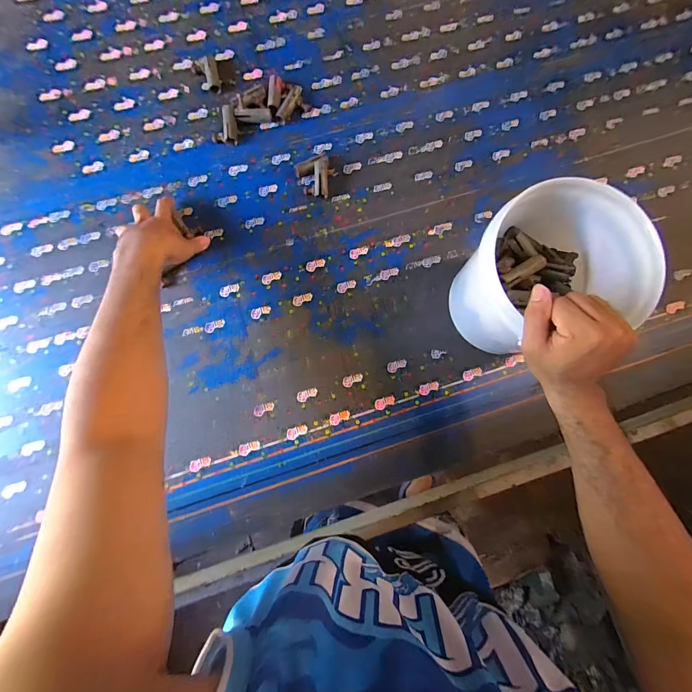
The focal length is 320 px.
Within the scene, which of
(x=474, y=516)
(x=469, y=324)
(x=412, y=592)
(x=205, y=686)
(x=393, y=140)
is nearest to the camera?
(x=205, y=686)

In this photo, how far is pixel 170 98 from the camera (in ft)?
1.955

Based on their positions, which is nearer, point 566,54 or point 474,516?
point 566,54

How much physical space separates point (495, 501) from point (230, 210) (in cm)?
166.7

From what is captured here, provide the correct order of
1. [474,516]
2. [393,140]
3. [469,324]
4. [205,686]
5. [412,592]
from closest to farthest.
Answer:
[205,686] < [412,592] < [469,324] < [393,140] < [474,516]

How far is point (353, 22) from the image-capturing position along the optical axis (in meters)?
0.638

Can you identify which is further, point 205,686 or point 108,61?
point 108,61

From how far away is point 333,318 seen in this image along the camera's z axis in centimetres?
53.7

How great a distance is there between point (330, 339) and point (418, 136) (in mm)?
409

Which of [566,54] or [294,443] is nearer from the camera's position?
[294,443]

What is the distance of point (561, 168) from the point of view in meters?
0.602

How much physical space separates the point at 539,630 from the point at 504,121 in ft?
6.344

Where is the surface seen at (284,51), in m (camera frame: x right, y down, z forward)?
(-0.116, -0.552, 0.625)

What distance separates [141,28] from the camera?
2.023ft

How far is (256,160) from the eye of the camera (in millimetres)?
579

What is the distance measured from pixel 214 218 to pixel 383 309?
1.074 feet

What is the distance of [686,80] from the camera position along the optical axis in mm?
652

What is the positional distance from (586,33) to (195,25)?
0.758 metres

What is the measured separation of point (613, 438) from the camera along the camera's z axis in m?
0.341

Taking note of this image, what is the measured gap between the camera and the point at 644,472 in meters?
0.330

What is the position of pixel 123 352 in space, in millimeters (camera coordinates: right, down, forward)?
(-232, 8, 340)

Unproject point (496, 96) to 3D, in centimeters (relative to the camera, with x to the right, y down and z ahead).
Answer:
(28.2, -46.6, 61.9)

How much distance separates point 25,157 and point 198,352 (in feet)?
1.499
